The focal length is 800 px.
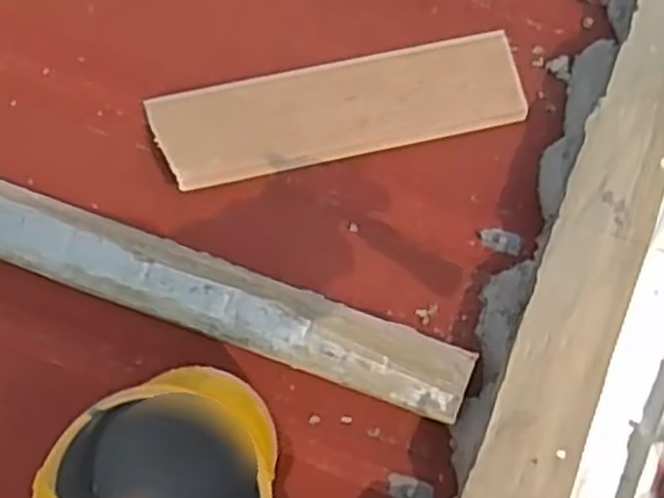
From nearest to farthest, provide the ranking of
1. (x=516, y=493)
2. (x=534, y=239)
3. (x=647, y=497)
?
(x=516, y=493)
(x=534, y=239)
(x=647, y=497)

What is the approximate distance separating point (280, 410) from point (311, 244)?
0.564 feet

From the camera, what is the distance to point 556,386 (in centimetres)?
78.1

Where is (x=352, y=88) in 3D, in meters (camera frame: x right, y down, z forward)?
(0.023, -0.181, 0.889)

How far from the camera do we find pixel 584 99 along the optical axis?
0.875m

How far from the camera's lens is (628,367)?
1857 millimetres

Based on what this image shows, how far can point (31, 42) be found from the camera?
895 millimetres

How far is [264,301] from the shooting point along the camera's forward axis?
32.44 inches

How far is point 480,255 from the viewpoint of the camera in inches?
33.67

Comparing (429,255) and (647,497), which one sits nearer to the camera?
(429,255)

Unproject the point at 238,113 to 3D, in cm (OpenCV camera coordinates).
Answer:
(-10.2, -15.0, 87.1)

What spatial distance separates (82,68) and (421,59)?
38.3 cm

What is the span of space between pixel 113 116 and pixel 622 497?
4.761 ft

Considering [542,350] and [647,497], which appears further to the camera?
[647,497]

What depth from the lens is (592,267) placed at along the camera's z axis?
78.9 cm

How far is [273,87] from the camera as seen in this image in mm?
884

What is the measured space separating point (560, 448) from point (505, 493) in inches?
2.60

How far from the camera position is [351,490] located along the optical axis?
0.823 meters

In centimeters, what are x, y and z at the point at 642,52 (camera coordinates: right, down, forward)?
(32.8, -20.8, 82.8)

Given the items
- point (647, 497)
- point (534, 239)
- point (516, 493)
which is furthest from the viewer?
point (647, 497)

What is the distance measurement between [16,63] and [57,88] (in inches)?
2.23

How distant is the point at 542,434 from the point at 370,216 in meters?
0.277
